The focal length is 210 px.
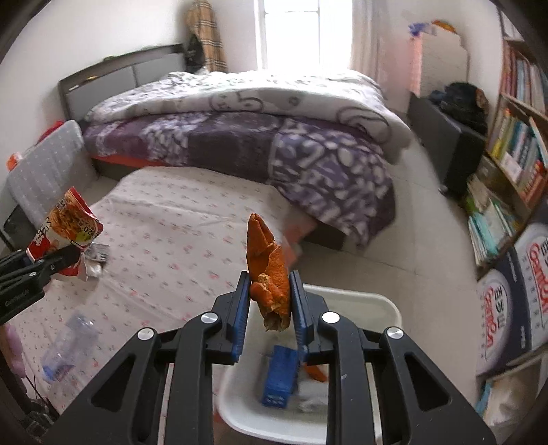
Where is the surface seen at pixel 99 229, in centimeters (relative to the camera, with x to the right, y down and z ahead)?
(-16.3, 0.2, 15.4)

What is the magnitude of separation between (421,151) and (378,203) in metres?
1.28

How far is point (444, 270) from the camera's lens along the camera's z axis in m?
0.56

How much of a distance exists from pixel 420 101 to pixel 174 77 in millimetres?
2237

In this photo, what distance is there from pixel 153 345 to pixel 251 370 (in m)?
0.35

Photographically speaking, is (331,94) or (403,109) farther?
(403,109)

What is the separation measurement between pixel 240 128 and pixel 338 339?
540mm

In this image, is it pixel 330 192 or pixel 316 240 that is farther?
pixel 316 240

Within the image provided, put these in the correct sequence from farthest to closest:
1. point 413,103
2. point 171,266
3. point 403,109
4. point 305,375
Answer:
point 403,109 → point 413,103 → point 305,375 → point 171,266

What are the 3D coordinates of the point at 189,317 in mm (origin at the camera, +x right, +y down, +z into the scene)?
(-114, 128, 265)

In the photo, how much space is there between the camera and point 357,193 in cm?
42.0

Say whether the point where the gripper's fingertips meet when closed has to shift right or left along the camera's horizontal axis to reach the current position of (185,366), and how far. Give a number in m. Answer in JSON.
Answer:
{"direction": "left", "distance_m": 0.027}

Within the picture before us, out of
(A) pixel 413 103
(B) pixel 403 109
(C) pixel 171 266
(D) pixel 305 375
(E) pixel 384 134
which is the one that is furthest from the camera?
(B) pixel 403 109

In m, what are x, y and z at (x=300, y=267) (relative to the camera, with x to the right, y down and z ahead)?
(0.093, 0.121, 0.621)

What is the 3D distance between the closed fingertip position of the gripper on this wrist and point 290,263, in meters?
0.32

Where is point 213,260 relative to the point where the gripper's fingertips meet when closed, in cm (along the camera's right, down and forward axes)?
(-9.3, 1.7, 20.2)

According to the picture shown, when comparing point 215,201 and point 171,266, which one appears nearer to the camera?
point 171,266

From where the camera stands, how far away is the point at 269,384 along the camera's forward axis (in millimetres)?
349

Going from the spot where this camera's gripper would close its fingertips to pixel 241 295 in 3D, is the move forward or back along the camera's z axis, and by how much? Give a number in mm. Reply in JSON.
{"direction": "back", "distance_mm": 36}

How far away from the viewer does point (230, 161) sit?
51.5cm

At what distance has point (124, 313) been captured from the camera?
263 millimetres

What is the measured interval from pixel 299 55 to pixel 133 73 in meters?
1.79

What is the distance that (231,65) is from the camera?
83.59 inches

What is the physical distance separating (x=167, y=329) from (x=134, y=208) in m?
0.32

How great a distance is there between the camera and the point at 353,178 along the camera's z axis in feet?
1.36

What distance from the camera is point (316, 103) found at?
0.47 meters

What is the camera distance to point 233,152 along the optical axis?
0.50 metres
